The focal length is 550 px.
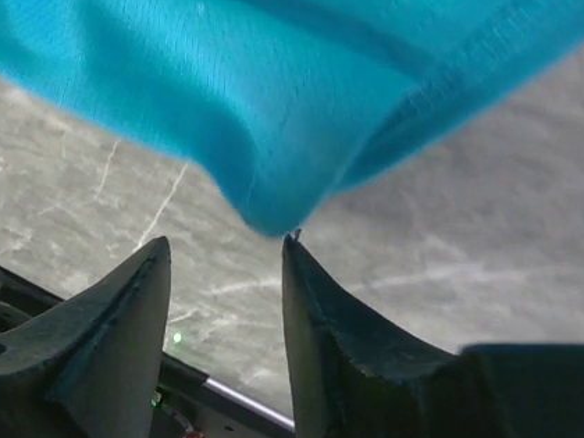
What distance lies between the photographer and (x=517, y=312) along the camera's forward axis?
0.607ft

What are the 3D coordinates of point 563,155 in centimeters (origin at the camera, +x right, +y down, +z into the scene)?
(6.4, -1.5, 13.3)

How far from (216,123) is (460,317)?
11.2 centimetres

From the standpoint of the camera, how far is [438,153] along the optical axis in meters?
0.141

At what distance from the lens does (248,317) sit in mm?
235

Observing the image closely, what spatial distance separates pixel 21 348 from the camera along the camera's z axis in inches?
2.94

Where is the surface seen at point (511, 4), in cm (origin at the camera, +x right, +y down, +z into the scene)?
(4.2, -4.2, 10.7)

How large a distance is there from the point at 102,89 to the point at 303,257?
0.226 feet

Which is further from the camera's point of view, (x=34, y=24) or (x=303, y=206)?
(x=303, y=206)

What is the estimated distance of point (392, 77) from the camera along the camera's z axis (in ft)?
0.397

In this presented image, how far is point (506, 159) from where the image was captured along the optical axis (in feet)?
0.452

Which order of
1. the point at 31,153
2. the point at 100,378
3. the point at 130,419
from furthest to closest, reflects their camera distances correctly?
the point at 31,153
the point at 130,419
the point at 100,378

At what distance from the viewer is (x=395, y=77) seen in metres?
0.121

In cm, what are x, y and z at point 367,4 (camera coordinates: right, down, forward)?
(1.6, -4.5, 11.3)

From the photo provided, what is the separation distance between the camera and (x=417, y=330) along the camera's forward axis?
0.209m

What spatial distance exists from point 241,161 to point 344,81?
1.52 inches

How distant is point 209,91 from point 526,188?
8.4 centimetres

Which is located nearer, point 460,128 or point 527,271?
point 460,128

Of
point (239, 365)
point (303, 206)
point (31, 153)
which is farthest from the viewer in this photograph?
point (239, 365)

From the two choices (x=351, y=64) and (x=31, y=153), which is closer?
(x=351, y=64)

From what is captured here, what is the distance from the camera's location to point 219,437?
0.355 meters

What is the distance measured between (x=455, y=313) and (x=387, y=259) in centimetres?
3.5

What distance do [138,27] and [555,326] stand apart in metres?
0.158
